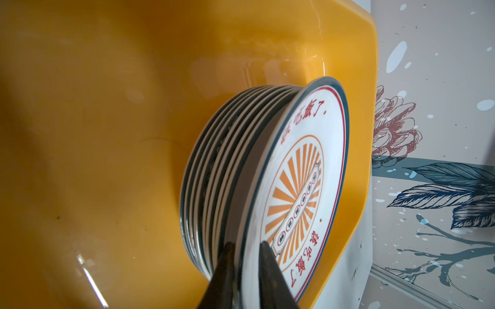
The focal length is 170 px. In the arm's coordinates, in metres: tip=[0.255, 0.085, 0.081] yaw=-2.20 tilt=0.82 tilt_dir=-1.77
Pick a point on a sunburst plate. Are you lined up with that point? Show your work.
Sunburst plate: at (299, 187)
Where the gripper would land if lowered straight down: (245, 251)
Error right in the picture ≈ 0.070 m
Error up in the picture ≈ 0.014 m
Picture right, in the arm's axes = (cos(yaw), sin(yaw)) = (cos(-2.20), sin(-2.20)) = (-0.589, -0.808)
Picture up, in the arm's axes = (-sin(yaw), cos(yaw)) = (0.808, -0.589)
Move = error right × picture right + error up × picture up = 0.070 × (-0.589, -0.808) + 0.014 × (0.808, -0.589) = (-0.030, -0.065) m
Target = tip + move = (0.255, 0.085) + (-0.030, -0.065) = (0.225, 0.020) m
Distance to move = √((-0.030)² + (-0.065)²) = 0.072 m
Lined up (within 0.02 m)? 0.072 ≥ 0.02, so no
